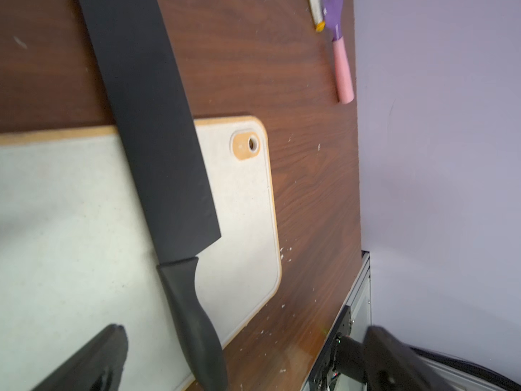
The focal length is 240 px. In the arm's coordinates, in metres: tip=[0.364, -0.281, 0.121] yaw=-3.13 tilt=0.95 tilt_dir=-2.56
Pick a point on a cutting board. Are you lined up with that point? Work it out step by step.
Cutting board: at (27, 257)
Going straight down, the gripper lands at: (130, 272)
Error right in the image ≈ -0.052 m
Error up in the image ≈ 0.021 m
Image right, in the arm's axes = (cos(yaw), sin(yaw)) = (cos(-3.13), sin(-3.13)) = (-1.000, -0.012)
Image up, in the arm's axes = (-sin(yaw), cos(yaw)) = (0.012, -1.000)
Move = error right * image right + error up * image up = -0.052 * (-1.000, -0.012) + 0.021 * (0.012, -1.000) = (0.052, -0.020) m
Goal = tip + move = (0.364, -0.281) + (0.052, -0.020) = (0.416, -0.301) m
Distance to move = sqrt(0.052^2 + (-0.020)^2) = 0.056 m
Lined up (within 0.02 m)? 0.056 >= 0.02, so no
